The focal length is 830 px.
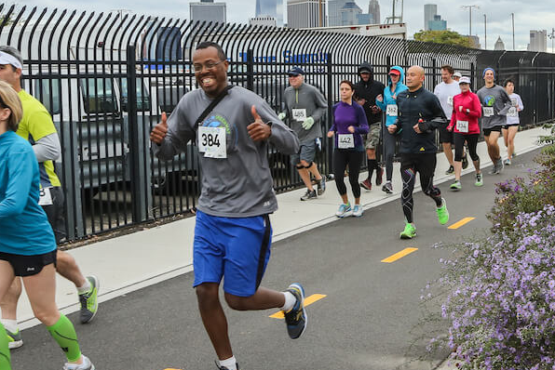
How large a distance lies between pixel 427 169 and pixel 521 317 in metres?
4.99

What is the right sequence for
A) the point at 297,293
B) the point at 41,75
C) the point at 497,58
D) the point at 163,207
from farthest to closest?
the point at 497,58
the point at 163,207
the point at 41,75
the point at 297,293

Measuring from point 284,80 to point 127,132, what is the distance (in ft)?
12.4

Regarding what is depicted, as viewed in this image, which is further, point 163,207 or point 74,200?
point 163,207

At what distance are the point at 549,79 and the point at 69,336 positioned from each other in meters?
29.1

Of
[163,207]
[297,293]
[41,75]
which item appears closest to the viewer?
[297,293]

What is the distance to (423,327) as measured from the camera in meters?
5.90

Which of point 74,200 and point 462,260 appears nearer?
point 462,260

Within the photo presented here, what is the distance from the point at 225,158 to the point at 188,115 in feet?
1.27

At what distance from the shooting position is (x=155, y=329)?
243 inches

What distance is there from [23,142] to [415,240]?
5.57 meters

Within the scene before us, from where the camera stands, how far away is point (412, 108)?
29.7 feet

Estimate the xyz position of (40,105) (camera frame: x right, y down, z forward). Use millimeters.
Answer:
(-1532, -518, 5475)

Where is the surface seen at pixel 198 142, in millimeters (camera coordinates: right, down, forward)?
(-446, -242, 4753)

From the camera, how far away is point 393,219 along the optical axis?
10577 mm

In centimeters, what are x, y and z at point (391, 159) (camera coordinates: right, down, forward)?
(173, -39, 1246)

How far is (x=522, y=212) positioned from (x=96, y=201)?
6965mm

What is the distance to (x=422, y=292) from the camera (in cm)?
688

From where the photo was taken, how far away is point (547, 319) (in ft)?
13.1

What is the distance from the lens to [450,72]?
13899 millimetres

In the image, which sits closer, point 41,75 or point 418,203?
point 41,75

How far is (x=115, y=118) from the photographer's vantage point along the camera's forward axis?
9.73 m

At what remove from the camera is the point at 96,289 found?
6375mm
